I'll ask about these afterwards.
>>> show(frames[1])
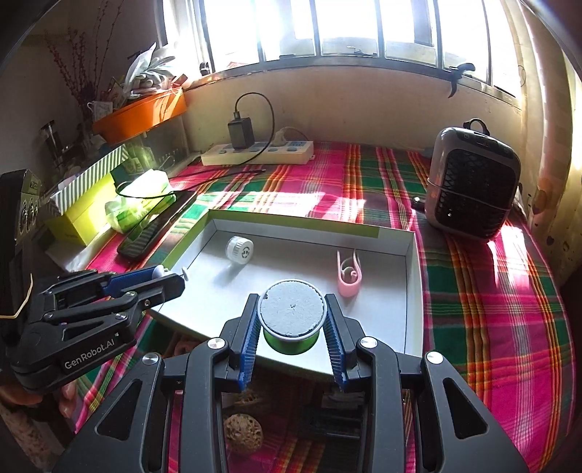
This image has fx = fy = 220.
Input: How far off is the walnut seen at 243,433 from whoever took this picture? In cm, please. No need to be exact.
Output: 10
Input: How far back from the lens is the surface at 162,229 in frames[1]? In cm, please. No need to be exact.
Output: 29
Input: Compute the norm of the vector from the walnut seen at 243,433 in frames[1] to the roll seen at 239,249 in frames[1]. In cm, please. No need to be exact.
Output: 17
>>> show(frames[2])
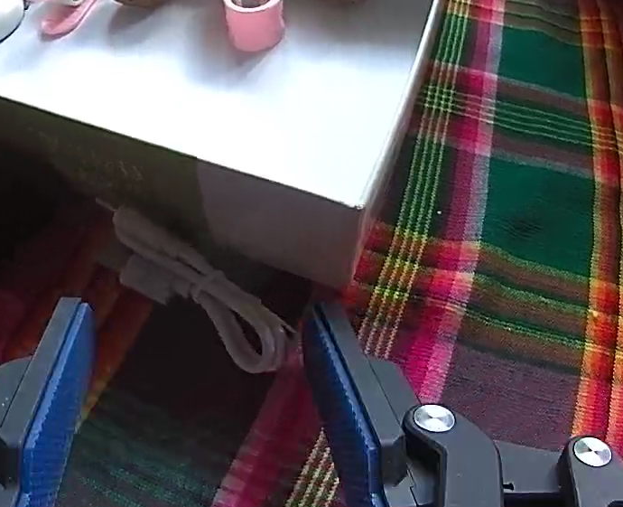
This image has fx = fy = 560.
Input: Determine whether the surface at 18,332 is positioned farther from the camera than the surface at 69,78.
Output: no
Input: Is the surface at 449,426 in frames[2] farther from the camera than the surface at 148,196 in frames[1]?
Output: no
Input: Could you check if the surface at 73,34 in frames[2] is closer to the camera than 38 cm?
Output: yes
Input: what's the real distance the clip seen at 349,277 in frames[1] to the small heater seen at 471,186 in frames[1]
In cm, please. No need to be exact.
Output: 17
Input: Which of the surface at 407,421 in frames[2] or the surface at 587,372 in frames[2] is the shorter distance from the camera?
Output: surface at 407,421 in frames[2]
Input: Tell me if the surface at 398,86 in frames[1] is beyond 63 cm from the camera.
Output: no
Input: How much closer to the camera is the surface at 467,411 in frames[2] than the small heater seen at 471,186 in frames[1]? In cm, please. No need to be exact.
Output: 5
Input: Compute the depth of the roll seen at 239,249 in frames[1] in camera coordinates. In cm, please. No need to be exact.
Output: 22
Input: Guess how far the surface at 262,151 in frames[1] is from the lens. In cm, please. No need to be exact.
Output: 42
